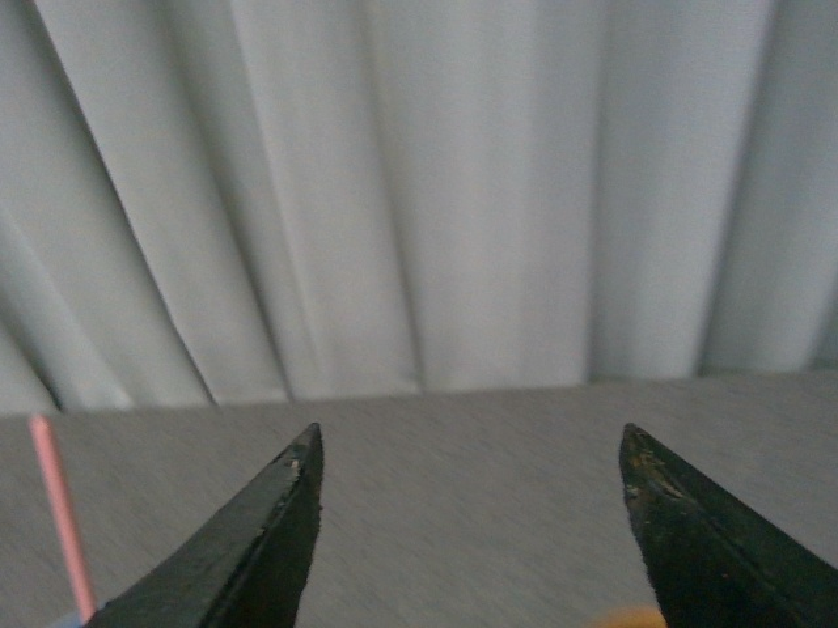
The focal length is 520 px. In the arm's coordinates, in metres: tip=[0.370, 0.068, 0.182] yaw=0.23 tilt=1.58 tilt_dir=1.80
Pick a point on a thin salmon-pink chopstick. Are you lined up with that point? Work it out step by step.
Thin salmon-pink chopstick: pixel (39, 425)
Going straight down, the gripper lands: below the image
Gap right in the image ≈ -0.199 m
Gap up in the image ≈ 0.111 m
Image right, in the arm's axes = (cos(yaw), sin(yaw)) = (cos(0.23), sin(0.23)) = (0.974, 0.228)
Image up, in the arm's axes = (-sin(yaw), cos(yaw)) = (-0.228, 0.974)
Move = gap right × image right + gap up × image up = -0.199 × (0.974, 0.228) + 0.111 × (-0.228, 0.974) = (-0.219, 0.063) m
Target = tip + move = (0.370, 0.068) + (-0.219, 0.063) = (0.151, 0.131) m
Length of the move = √((-0.219)² + 0.063²) = 0.228 m
Lined up (within 0.02 m)? 0.228 ≥ 0.02, so no
